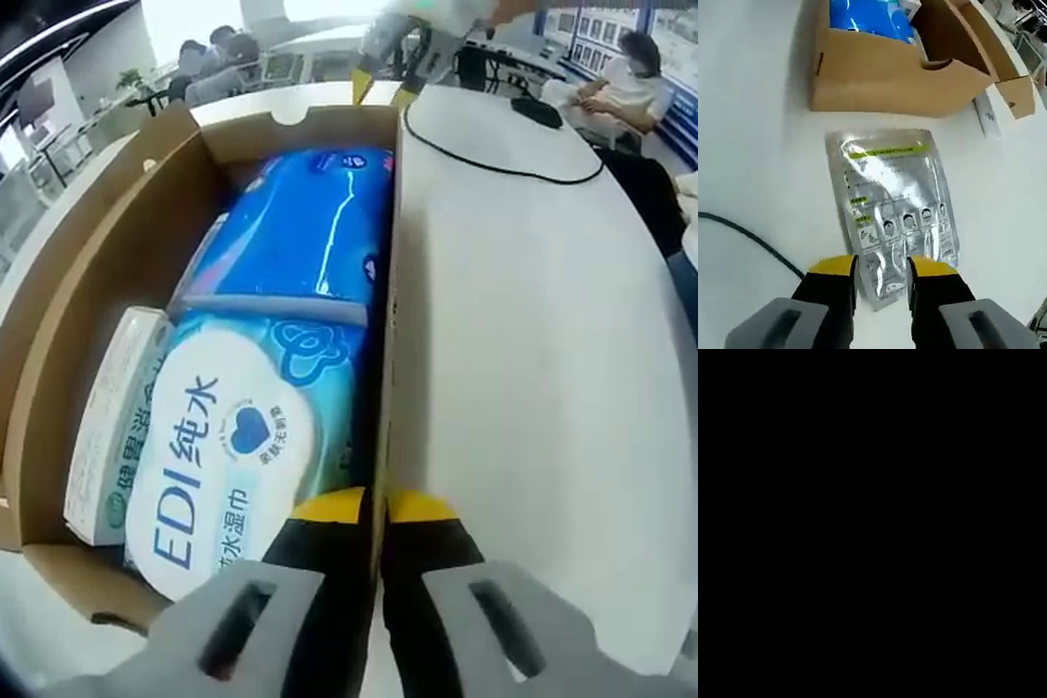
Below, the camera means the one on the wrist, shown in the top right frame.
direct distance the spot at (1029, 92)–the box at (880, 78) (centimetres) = 16.0
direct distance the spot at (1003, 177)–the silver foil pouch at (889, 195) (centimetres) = 20.7
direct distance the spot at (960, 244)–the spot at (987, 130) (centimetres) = 18.0
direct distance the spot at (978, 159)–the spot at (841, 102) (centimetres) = 19.7
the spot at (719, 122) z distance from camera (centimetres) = 13.1
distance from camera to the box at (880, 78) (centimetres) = 12.7
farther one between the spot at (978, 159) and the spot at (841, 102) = spot at (978, 159)
